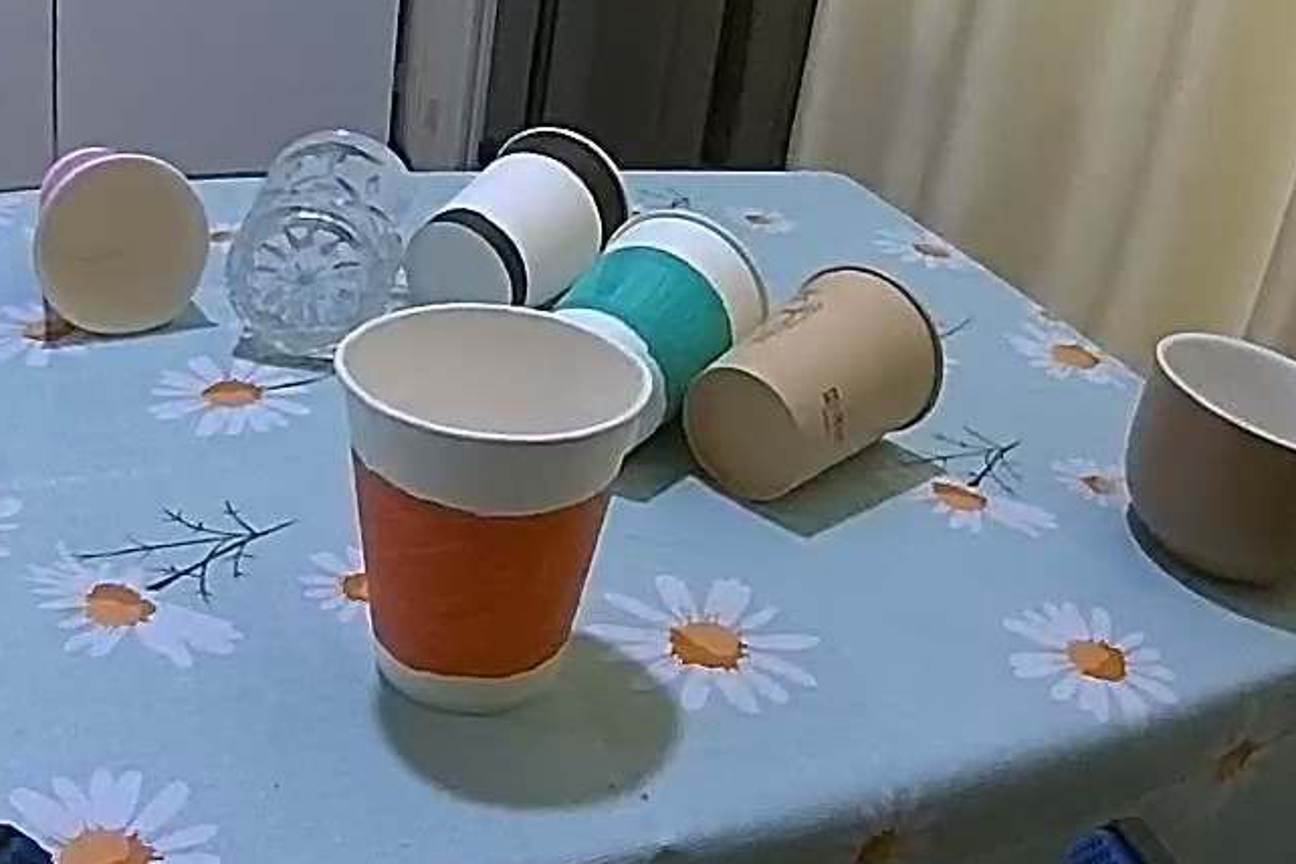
**Question:** If the mug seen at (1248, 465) were nudged slightly to the left in the image, would the gap between it and the orange-banded paper cup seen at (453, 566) in the photo shrink?
**Answer:** Yes

**Question:** A cursor meant for the orange-banded paper cup was placed on the mug by mistake. Which direction, as seen in this photo, corrects it: left or right?
**Answer:** Left

